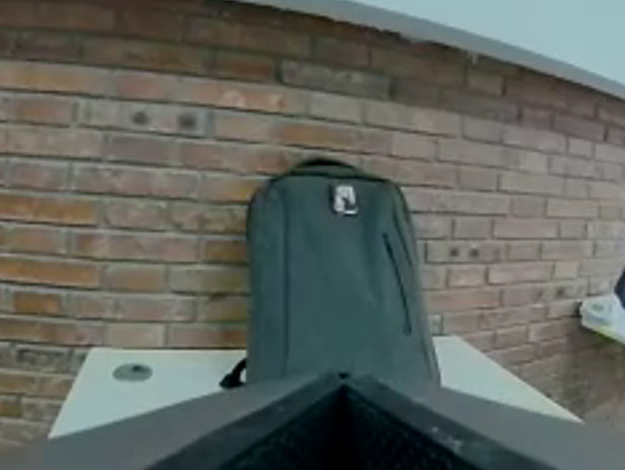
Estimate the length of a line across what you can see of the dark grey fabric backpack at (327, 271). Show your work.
Real span ≈ 26.4 cm
Endpoints: (252, 271), (418, 271)
Apparent span = 418 - 252 = 166 px
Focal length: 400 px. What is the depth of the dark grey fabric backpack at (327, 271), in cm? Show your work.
Distance = focal length · real span / apparent span = 400 · 26.4 / 166 = 63.6 cm
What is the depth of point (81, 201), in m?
0.658
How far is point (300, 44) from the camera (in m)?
0.762
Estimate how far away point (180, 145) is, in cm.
70.7
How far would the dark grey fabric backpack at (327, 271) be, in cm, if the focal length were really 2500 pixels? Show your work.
Distance = focal length · real span / apparent span = 2500 · 26.4 / 166 = 397.6 cm
